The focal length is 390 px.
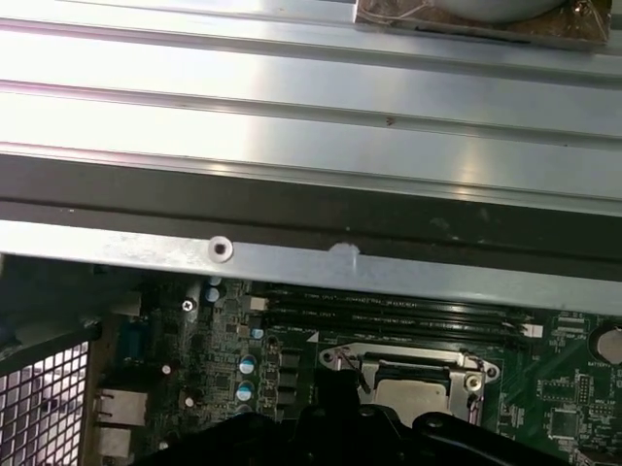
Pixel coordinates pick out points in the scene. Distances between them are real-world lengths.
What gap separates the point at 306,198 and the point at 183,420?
0.198 meters

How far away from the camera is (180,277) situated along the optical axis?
220 mm

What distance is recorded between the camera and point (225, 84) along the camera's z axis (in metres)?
0.245

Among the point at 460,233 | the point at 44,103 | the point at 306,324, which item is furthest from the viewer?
the point at 44,103

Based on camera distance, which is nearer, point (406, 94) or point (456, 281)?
point (456, 281)

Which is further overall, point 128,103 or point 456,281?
point 128,103

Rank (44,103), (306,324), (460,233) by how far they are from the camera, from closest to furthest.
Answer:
(460,233) < (306,324) < (44,103)

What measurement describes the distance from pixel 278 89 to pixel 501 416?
0.778 ft

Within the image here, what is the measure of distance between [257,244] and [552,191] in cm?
24.2

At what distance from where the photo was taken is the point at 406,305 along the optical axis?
218 mm

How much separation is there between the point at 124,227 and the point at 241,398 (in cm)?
16.6

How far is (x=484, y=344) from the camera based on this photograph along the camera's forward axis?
21.7 centimetres

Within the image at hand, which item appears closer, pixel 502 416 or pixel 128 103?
pixel 502 416

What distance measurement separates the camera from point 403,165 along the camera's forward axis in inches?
9.77

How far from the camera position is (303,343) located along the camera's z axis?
8.62 inches

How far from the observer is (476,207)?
7.0 centimetres

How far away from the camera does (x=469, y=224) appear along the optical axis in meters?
0.070

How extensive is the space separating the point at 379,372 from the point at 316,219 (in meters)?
0.167

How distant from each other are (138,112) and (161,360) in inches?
6.07

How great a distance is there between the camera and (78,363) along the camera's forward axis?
0.176 meters

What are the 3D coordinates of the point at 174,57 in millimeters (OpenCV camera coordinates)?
(-86, -115, 244)

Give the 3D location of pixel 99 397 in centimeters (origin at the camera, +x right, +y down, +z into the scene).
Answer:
(-10.4, 7.9, 18.9)

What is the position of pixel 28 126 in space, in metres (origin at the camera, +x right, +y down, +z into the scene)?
(-0.178, -0.070, 0.242)
